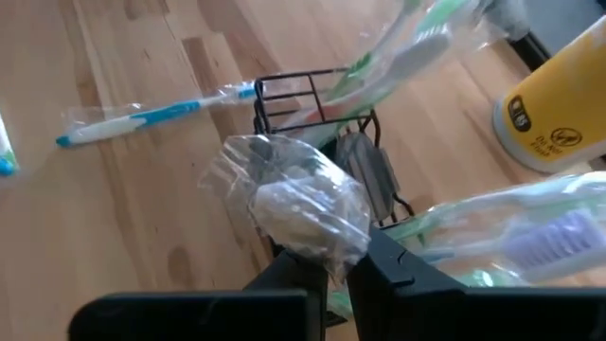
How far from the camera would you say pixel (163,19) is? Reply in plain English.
The camera sees pixel (163,19) at a depth of 325 mm.

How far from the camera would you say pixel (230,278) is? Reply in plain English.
The camera sees pixel (230,278) at a depth of 236 mm.

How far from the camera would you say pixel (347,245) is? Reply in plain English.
The camera sees pixel (347,245) at a depth of 79 mm.

